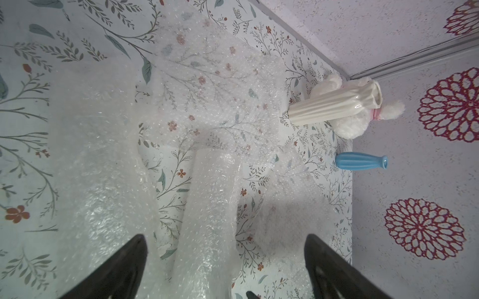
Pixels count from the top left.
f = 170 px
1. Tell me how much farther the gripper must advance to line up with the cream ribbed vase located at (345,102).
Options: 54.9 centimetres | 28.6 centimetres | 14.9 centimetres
28.6 centimetres
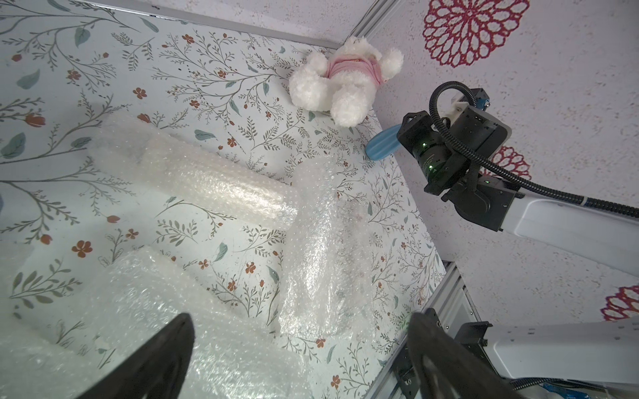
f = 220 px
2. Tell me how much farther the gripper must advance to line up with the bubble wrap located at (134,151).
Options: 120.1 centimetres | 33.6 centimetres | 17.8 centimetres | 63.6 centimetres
17.8 centimetres
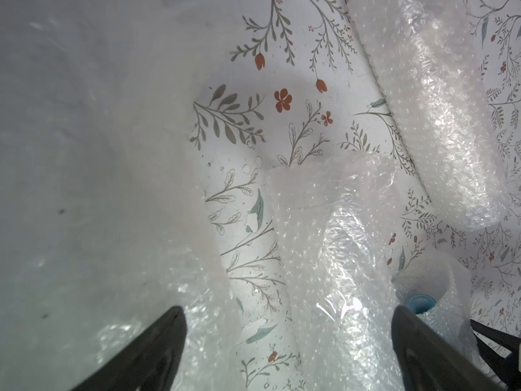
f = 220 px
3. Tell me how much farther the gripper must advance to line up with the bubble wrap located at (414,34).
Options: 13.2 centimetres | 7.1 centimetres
13.2 centimetres
